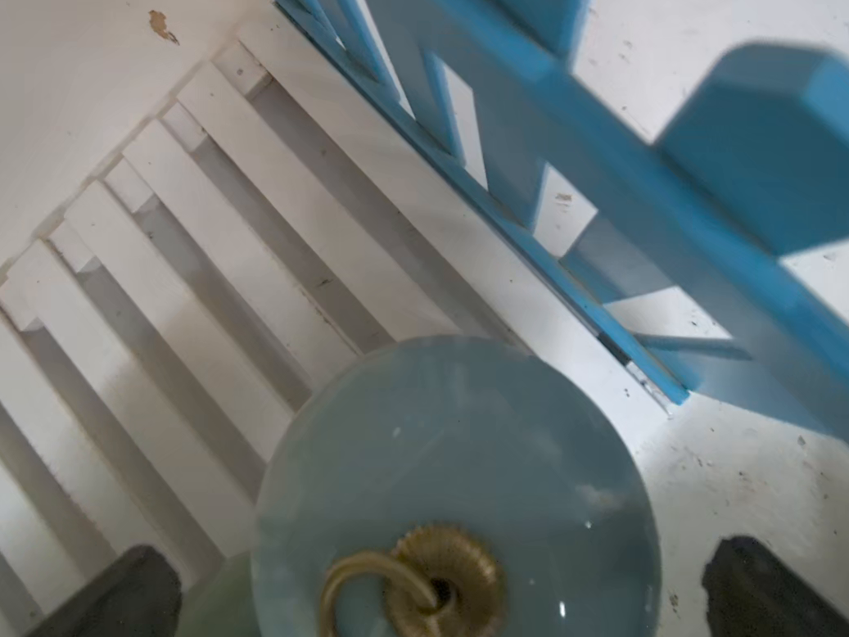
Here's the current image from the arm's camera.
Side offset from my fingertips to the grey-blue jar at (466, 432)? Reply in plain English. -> Roughly 0.6 cm to the right for the grey-blue jar at (466, 432).
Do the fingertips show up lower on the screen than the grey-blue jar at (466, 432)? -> Yes.
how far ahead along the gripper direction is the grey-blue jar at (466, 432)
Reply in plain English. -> Estimated 1.7 cm.
